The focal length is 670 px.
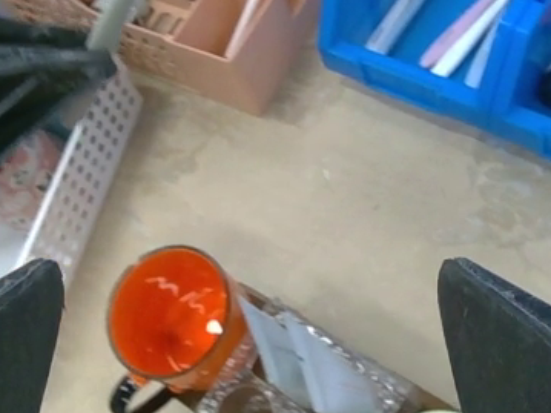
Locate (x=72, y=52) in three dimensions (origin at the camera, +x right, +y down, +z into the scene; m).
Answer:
(-0.087, -0.066, 0.282)

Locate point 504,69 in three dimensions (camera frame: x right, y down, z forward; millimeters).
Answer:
(159, -95, 468)

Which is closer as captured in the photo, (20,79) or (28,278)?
(28,278)

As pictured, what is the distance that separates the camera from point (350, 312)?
51.6 centimetres

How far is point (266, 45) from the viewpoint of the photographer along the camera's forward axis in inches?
22.44

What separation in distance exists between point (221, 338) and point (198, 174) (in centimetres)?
22.1

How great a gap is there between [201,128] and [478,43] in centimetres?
25.5

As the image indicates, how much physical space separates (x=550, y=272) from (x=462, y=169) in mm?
104

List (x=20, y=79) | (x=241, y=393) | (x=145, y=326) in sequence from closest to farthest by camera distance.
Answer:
(x=20, y=79)
(x=241, y=393)
(x=145, y=326)

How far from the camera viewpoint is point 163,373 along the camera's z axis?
0.456 m

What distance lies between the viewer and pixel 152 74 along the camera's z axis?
65.6 cm

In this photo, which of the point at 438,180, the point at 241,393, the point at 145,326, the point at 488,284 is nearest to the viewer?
the point at 488,284

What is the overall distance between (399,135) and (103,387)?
1.062 feet

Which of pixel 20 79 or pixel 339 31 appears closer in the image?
pixel 20 79

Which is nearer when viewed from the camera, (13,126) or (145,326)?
(13,126)

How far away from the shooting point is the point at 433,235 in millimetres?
523

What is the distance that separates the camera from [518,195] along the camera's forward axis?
518 mm

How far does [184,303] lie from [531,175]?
285 mm

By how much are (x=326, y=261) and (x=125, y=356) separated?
0.600 ft

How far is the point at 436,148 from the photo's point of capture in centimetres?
55.2

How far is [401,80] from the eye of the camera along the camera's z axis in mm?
531

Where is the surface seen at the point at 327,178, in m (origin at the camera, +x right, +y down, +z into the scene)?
(0.043, -0.023, 0.567)

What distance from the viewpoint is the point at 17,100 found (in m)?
0.280
